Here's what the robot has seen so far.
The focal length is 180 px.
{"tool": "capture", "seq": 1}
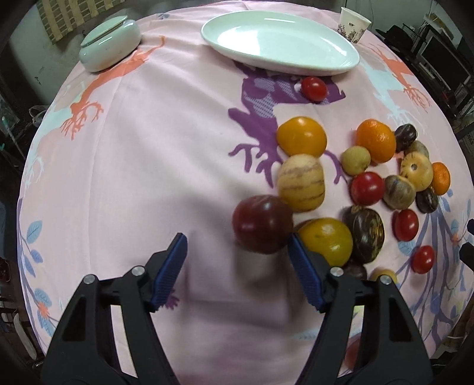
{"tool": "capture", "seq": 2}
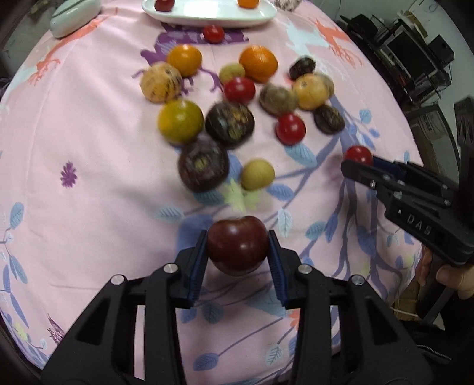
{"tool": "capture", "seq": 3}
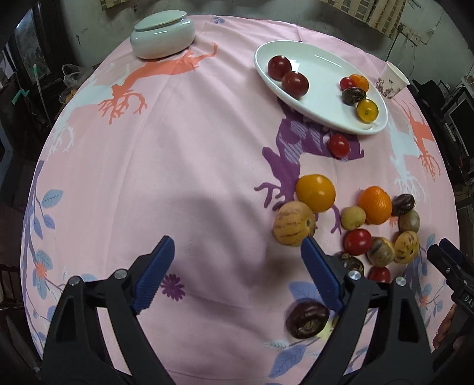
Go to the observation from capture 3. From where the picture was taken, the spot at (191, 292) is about 15 centimetres away.
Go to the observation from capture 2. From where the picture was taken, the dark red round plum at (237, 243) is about 10 centimetres away.
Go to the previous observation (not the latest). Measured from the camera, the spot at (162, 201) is 14 centimetres away.
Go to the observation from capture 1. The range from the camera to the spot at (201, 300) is 12 centimetres.
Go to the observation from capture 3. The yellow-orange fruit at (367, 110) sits 21 centimetres from the camera.
